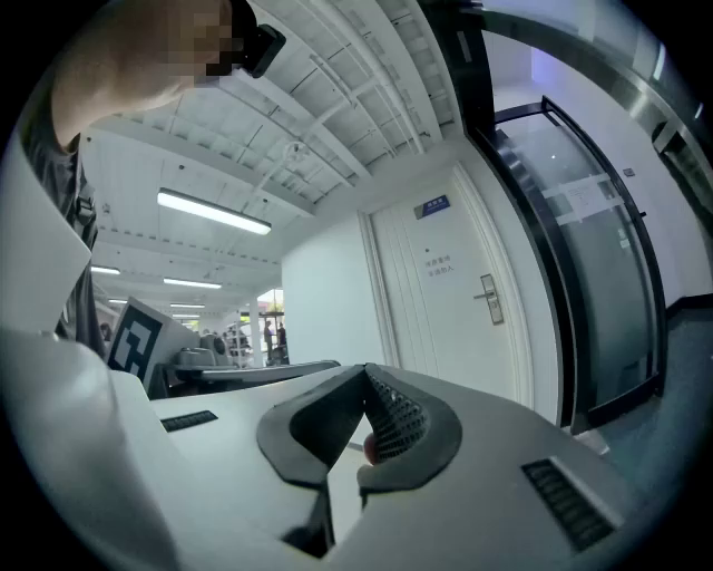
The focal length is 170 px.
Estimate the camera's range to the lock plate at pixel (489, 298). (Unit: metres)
0.93 meters.
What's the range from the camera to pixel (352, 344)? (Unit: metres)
1.42 meters.
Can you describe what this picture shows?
Black gripper jaws on a pale housing point toward a closed white door with a small sign, with a glass door on the right, a large open room on the left and part of a person's arm at the top left.
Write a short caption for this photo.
A fisheye view from a gripper facing a closed white door in a bright indoor space.
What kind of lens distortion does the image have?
Strong fisheye distortion with dark corners
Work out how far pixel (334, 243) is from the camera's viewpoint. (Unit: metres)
1.71 meters.
